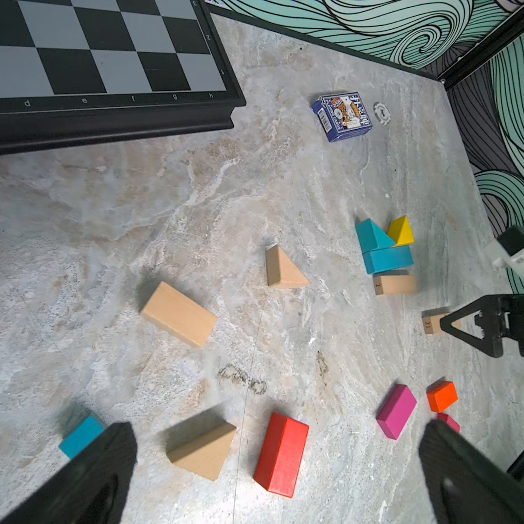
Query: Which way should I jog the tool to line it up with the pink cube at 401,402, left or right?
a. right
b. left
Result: a
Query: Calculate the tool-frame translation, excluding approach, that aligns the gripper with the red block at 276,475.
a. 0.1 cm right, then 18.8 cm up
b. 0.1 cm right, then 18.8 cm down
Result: b
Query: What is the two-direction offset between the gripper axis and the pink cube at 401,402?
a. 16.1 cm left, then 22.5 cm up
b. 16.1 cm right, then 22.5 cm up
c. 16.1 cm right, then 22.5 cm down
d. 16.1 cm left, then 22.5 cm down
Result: c
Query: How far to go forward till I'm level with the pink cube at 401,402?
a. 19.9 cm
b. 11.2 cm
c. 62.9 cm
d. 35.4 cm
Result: a
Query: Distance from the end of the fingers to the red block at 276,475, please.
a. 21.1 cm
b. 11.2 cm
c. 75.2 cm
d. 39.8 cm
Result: a
